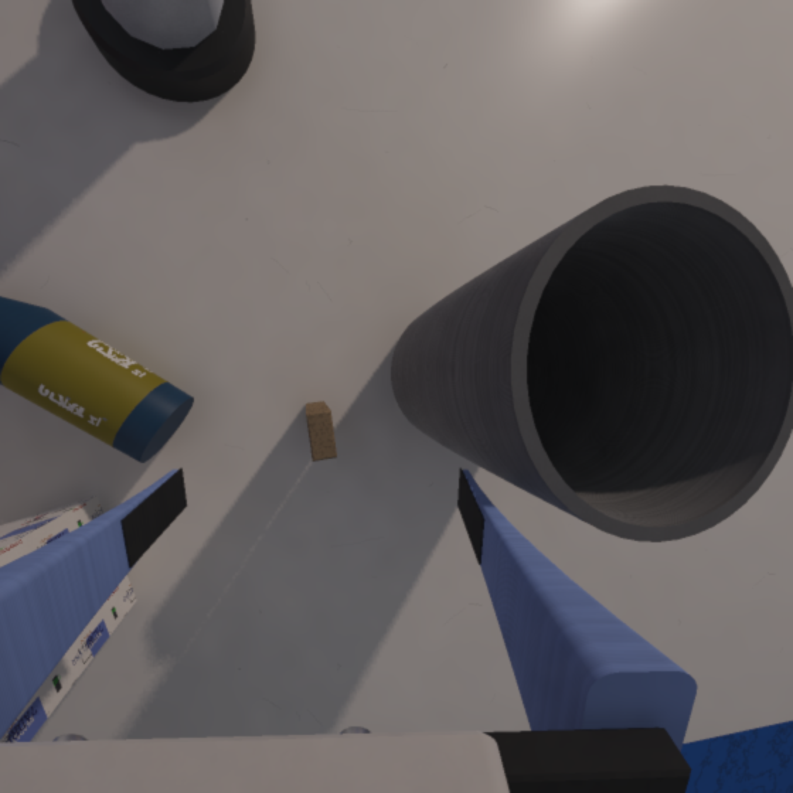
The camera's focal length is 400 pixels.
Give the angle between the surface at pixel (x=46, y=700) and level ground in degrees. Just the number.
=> 90
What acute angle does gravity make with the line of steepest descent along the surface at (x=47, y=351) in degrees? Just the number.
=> 68
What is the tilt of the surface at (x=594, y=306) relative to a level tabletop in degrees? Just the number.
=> 89
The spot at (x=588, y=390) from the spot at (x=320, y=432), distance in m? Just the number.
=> 0.145
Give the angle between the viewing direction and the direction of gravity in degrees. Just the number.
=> 13
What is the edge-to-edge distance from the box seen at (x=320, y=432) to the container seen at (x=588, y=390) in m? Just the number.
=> 0.044
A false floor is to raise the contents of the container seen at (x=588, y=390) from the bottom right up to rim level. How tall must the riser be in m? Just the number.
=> 0.161
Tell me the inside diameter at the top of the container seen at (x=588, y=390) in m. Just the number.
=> 0.094
